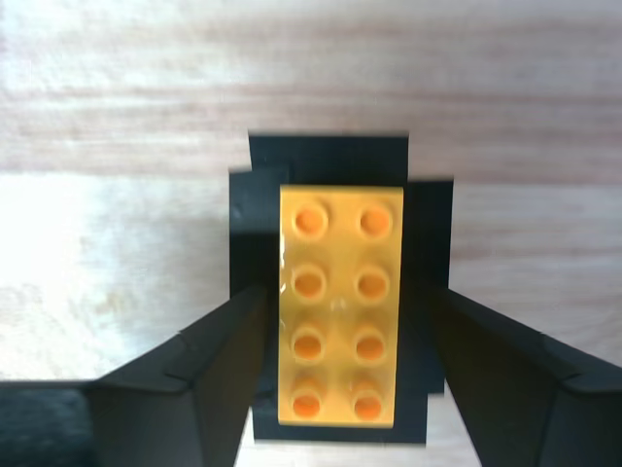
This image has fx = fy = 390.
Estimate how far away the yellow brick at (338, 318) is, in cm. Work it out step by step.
Actual size ≈ 6.4 cm
Endpoints: (336, 425), (342, 186)
Size in pixels = sqrt((342 - 336)^2 + (425 - 186)^2) = 239 px
Depth = focal length * actual size / size in pixels = 390 * 6.4 / 239 = 10.4 cm
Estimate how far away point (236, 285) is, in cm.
12.8
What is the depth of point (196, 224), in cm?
12.9
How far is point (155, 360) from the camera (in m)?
0.063
